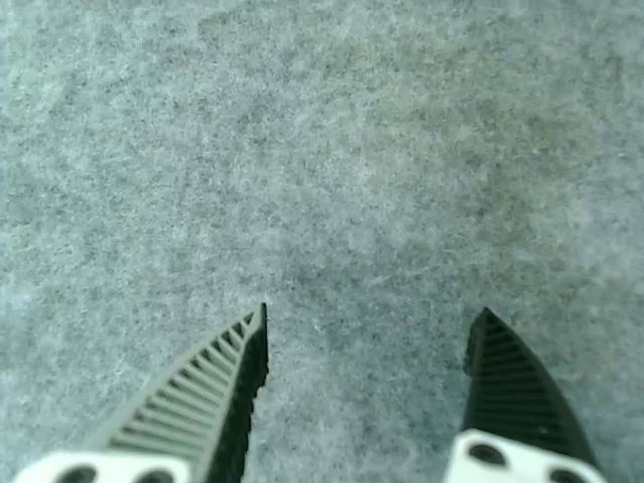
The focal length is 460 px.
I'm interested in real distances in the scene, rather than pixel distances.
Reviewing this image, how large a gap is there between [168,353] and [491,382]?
0.087m

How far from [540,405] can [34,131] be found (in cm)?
15.3

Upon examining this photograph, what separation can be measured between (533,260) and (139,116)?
4.83 inches

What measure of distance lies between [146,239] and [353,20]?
0.091 m

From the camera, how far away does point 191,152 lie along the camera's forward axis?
13.8cm

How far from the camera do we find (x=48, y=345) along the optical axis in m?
0.135

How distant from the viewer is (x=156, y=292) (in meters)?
0.134

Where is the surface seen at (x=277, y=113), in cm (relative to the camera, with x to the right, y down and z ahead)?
(-1.1, -3.7, 13.7)

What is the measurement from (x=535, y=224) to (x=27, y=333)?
150mm

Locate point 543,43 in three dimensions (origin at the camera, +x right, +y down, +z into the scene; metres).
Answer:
(0.068, -0.057, 0.135)

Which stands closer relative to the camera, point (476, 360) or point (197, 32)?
point (476, 360)

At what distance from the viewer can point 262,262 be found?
13.2 centimetres

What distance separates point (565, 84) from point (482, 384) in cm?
9.4

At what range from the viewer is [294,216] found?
0.133 meters

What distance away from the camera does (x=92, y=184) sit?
139mm

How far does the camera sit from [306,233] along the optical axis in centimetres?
13.2

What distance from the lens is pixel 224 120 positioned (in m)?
0.138

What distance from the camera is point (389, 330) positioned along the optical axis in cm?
12.8

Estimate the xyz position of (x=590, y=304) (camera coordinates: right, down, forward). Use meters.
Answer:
(0.076, 0.018, 0.126)
